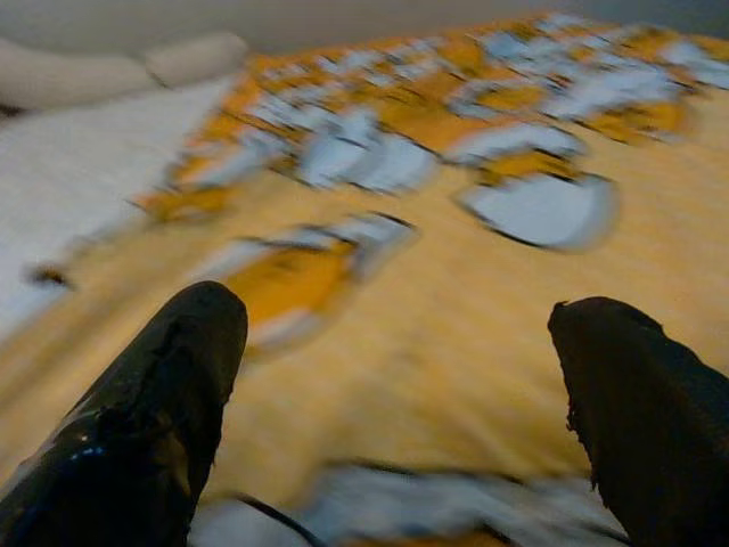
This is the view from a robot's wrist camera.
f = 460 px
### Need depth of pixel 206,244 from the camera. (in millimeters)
413

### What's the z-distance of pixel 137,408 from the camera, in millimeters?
59

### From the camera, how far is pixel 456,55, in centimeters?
94.2

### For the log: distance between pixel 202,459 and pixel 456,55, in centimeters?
101.2

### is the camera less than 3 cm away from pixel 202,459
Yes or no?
no

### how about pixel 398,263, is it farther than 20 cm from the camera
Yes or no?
yes

